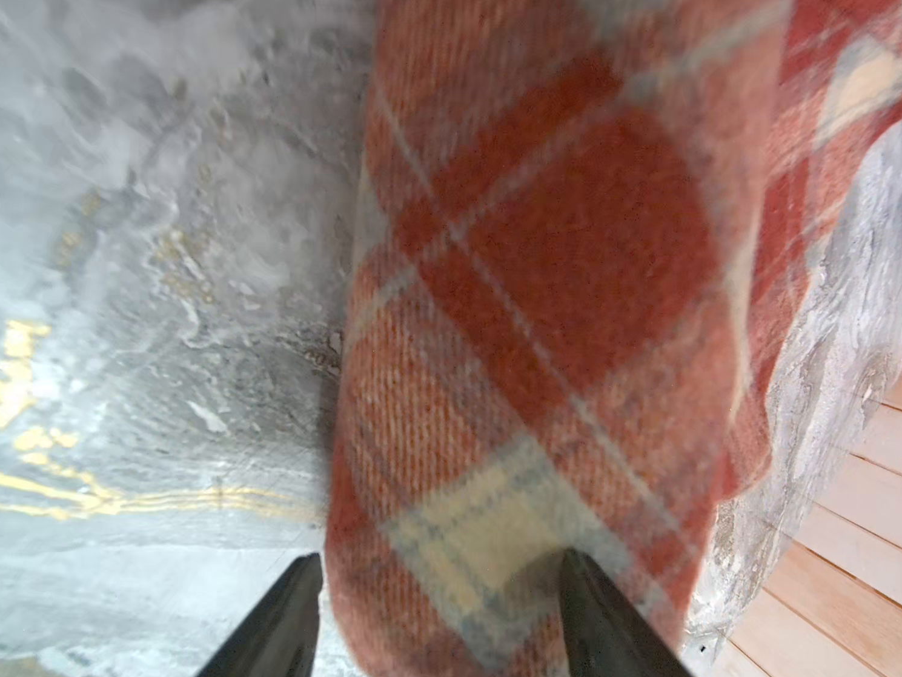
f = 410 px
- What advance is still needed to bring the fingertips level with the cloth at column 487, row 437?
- 9 mm
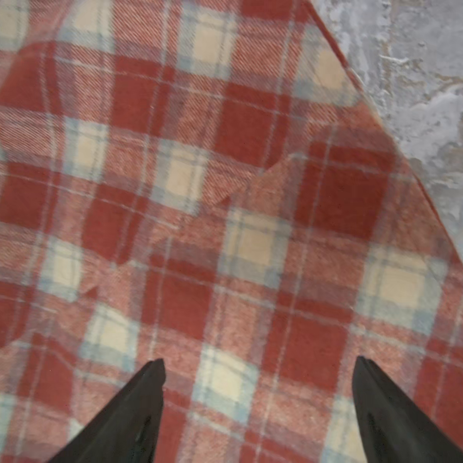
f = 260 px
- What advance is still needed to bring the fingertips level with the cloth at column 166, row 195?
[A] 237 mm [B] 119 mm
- B
